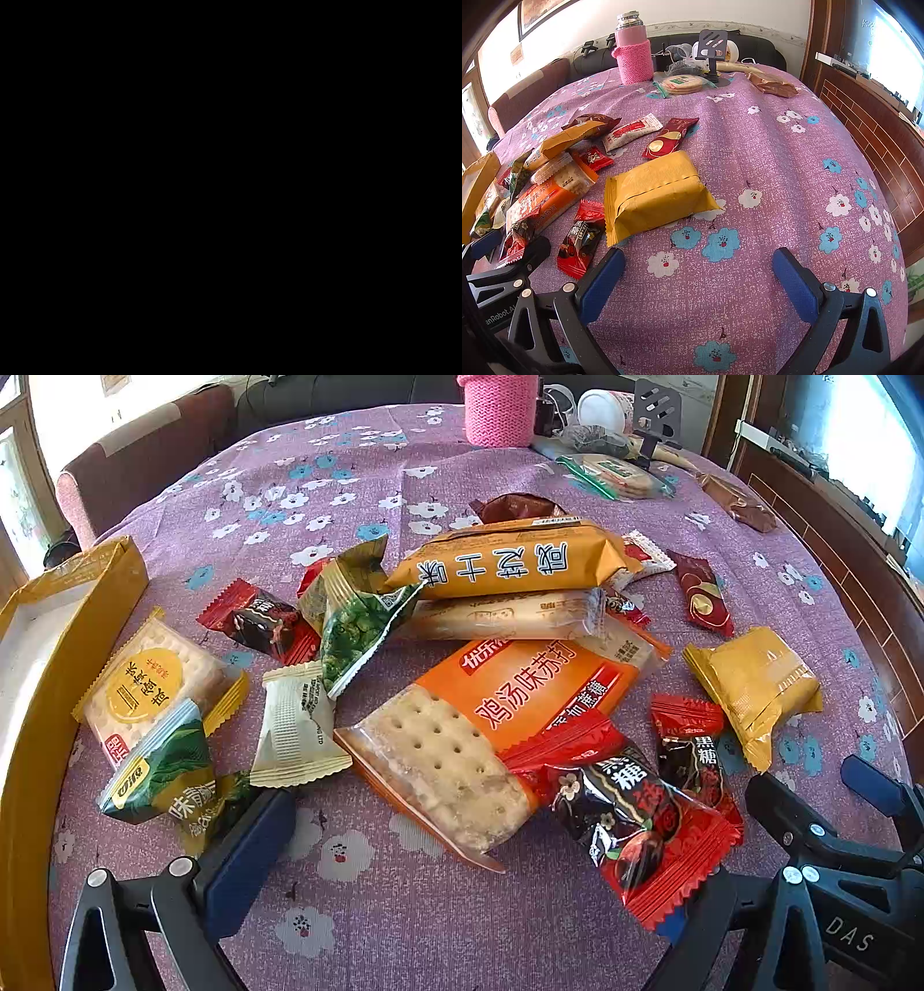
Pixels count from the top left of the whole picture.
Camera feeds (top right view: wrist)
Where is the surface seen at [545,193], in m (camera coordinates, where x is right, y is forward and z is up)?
(-0.143, 0.122, 0.005)

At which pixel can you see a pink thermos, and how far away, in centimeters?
[634,55], 26.4 centimeters

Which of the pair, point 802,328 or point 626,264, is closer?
point 802,328

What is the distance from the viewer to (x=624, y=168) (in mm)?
163

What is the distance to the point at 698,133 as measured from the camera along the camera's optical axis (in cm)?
18.4

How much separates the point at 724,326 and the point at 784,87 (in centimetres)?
36.0

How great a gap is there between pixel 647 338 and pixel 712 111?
245mm

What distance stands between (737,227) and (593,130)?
0.171 meters

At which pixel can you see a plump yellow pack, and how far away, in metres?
(656, 187), 0.112 metres

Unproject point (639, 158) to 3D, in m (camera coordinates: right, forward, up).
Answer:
(-0.060, 0.173, 0.041)

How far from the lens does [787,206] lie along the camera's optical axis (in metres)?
0.128

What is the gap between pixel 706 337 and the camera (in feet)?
0.257

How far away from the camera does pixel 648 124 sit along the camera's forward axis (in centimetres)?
19.8

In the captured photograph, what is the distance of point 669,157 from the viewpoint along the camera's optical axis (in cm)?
13.3

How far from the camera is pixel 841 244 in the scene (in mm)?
103

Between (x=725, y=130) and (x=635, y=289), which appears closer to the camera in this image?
(x=635, y=289)

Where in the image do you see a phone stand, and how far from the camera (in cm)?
[712,49], 26.1 cm

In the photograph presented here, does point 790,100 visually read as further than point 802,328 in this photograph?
Yes

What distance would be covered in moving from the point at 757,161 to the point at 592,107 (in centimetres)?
29.5

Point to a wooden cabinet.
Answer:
(866, 129)

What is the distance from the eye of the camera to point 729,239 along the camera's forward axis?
4.67 inches

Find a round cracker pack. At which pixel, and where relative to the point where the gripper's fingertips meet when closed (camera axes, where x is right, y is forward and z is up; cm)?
(683,84), offset (-2.6, 13.9, 24.0)

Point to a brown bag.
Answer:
(772, 84)
